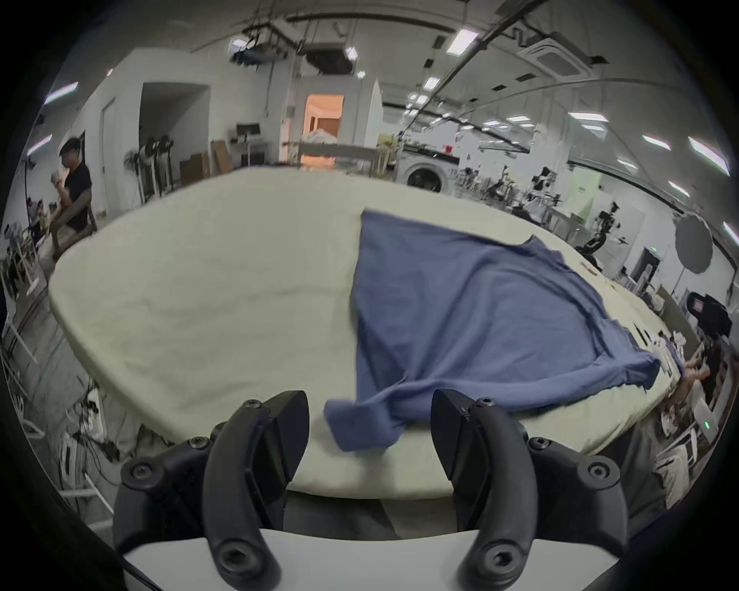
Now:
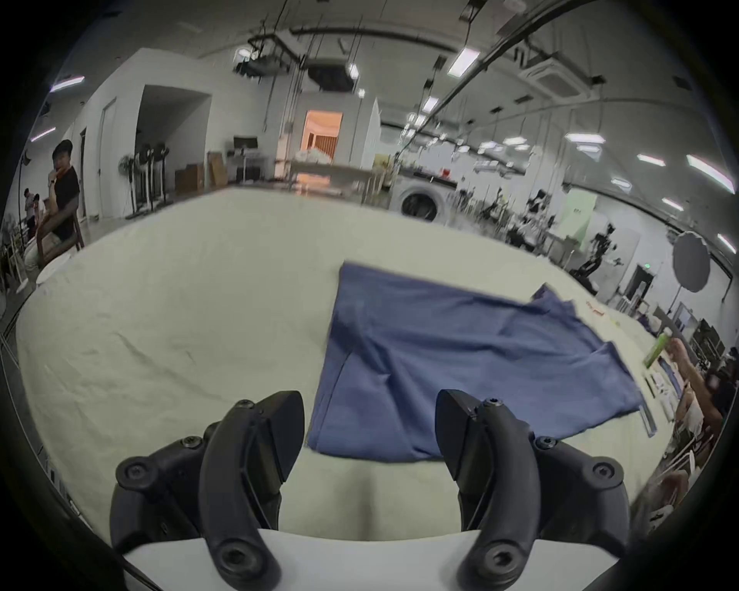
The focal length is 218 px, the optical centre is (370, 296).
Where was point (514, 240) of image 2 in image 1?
[519, 213]
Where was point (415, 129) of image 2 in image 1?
[417, 109]
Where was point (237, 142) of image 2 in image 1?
[240, 129]
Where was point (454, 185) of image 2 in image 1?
[457, 160]
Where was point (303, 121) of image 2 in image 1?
[304, 105]
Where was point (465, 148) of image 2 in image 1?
[469, 126]
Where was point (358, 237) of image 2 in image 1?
[371, 198]
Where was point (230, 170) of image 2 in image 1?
[235, 157]
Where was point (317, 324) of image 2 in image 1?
[351, 241]
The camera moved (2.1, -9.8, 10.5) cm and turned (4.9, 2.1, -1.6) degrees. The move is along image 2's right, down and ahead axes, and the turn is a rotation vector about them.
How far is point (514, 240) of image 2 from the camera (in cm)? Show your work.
In image 1: (519, 213)
Lens distortion: too large to triangulate
Estimated depth ≈ 413.4 cm
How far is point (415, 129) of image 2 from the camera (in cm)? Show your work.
In image 1: (417, 109)
Lens distortion: too large to triangulate
Estimated depth ≈ 636.4 cm
